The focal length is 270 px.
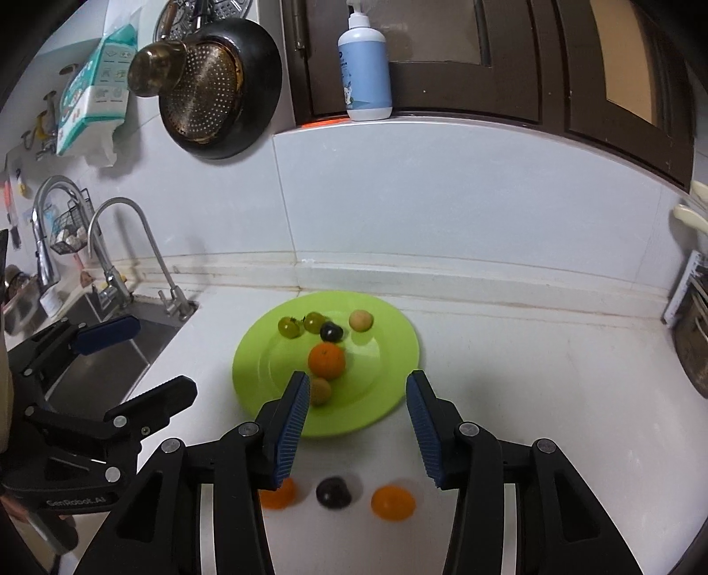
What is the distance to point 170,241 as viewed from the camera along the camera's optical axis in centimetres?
46.3

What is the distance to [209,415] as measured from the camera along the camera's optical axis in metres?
0.26

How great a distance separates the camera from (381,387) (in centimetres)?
26.5

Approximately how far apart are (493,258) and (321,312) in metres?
0.25

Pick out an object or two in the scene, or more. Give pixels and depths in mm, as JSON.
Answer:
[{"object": "green plate", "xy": [394, 398], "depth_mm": 248}]

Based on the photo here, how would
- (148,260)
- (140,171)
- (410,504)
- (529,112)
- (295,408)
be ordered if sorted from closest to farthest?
(295,408) < (410,504) < (529,112) < (140,171) < (148,260)

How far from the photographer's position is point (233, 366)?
292mm

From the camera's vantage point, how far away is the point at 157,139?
316 mm

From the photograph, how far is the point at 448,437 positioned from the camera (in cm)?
7.3

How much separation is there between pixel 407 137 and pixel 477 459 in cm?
31.7

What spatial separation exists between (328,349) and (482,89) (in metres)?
0.39

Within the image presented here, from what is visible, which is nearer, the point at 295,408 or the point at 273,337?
the point at 295,408

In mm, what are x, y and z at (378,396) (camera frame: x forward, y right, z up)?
(255, 20, -90)

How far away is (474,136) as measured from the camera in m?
0.25

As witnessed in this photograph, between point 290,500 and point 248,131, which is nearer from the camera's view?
point 290,500

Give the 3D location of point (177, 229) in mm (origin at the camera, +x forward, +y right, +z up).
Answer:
(437, -354, 146)

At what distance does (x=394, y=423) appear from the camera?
0.24 metres

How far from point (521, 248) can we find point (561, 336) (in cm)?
13.6
